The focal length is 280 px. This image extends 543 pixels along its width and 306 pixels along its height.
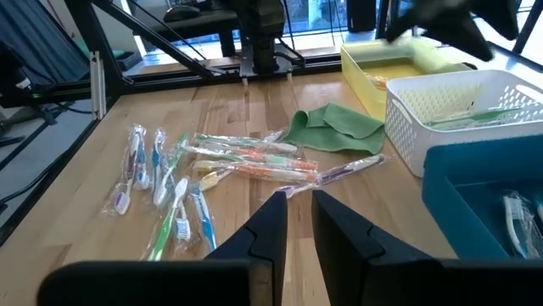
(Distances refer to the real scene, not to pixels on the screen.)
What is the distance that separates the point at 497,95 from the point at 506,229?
0.236 m

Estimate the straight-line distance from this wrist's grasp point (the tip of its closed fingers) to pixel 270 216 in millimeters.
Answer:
31

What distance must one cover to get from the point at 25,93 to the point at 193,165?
0.548 m

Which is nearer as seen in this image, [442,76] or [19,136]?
[442,76]

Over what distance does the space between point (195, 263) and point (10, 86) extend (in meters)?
0.877

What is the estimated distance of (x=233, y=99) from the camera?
1.970 ft

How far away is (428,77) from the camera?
425mm

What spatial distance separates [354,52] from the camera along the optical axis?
0.657 metres

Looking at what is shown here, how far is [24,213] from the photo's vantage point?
383 mm

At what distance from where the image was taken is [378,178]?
0.385 m

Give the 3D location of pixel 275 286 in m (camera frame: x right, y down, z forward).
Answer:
(0.000, 0.031, 0.064)

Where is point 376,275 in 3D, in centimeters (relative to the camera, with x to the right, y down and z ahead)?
(1.9, 2.4, 5.3)

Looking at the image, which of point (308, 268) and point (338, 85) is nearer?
point (308, 268)

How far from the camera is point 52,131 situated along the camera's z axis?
2321 millimetres

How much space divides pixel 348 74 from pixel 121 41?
3.263m

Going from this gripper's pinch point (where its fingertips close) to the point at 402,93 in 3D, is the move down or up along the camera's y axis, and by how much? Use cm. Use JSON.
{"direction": "up", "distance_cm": 11.3}

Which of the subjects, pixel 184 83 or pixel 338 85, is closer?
pixel 338 85

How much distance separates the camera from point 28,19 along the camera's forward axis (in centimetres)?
225.0

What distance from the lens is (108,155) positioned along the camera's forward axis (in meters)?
0.473

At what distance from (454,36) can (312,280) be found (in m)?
0.290

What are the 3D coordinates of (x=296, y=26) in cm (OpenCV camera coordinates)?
(25.1, -161.3, 351.5)

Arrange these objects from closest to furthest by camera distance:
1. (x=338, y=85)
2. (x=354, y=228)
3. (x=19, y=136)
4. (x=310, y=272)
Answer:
1. (x=354, y=228)
2. (x=310, y=272)
3. (x=338, y=85)
4. (x=19, y=136)

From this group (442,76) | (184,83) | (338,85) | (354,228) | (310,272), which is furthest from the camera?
(184,83)

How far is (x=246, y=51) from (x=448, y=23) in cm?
54.5

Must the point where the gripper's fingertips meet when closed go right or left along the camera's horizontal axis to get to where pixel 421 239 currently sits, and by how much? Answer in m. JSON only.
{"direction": "right", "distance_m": 0.151}

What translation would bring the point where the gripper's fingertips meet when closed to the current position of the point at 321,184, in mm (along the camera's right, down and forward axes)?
(52, 25, 275)

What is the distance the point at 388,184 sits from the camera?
37.4 cm
